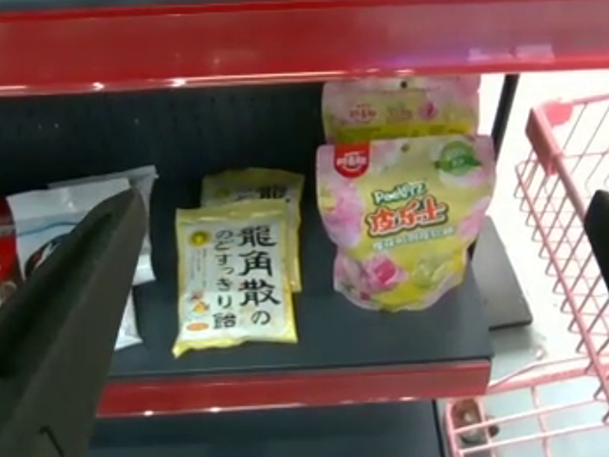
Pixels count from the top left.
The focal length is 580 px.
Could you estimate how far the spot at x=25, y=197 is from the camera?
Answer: 68.0 centimetres
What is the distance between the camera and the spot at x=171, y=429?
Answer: 96.2 centimetres
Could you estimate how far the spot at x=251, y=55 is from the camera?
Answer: 29.1 centimetres
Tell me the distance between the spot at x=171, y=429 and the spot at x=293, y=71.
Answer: 81.5 centimetres
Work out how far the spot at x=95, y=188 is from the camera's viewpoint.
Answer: 69.7 centimetres
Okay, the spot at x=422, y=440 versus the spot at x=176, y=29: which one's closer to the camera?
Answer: The spot at x=176, y=29
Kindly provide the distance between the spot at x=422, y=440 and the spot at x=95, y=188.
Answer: 63.4 centimetres
